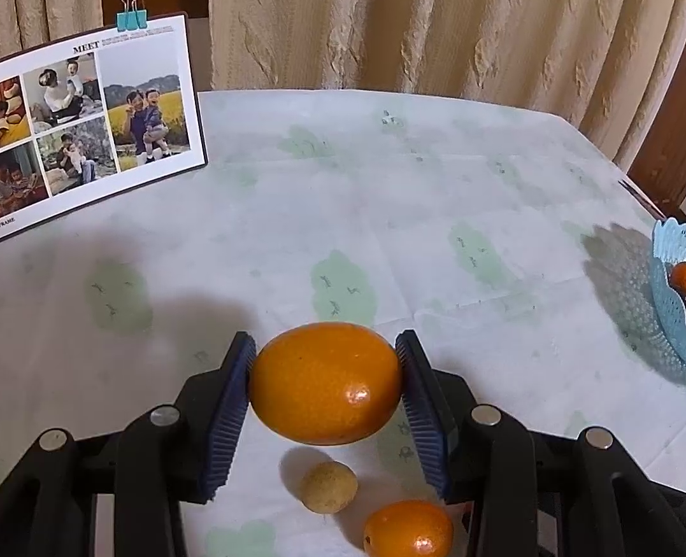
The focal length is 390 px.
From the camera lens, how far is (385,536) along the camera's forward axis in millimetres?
146

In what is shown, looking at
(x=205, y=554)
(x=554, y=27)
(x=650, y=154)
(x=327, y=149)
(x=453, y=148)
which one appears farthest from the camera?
(x=650, y=154)

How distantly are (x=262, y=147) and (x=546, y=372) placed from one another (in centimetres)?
32.4

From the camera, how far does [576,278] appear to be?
313 mm

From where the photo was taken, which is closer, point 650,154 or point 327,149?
point 327,149

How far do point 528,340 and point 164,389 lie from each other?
0.798 ft

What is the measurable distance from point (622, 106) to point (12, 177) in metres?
1.228

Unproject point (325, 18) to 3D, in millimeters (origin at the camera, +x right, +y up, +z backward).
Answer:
(-23, 394, -500)

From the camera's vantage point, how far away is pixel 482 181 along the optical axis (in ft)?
1.275

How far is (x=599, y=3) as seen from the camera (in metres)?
0.584

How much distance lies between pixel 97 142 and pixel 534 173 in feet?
1.526

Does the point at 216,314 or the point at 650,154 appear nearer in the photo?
the point at 216,314

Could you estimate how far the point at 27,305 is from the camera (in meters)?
0.210

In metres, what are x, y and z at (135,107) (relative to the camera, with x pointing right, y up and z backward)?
(-0.173, 0.139, -0.270)

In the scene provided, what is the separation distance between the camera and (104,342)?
0.209 meters

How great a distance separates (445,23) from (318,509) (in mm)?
780

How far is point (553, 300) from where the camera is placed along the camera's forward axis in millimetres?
291

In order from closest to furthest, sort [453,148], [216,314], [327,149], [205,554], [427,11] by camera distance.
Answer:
1. [205,554]
2. [216,314]
3. [327,149]
4. [453,148]
5. [427,11]

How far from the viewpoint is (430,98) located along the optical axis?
46.3 cm

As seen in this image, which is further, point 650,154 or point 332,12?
point 650,154

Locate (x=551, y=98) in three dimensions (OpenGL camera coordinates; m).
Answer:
(0.518, 0.426, -0.787)

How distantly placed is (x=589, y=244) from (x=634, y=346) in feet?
0.411

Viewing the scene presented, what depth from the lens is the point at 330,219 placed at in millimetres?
314
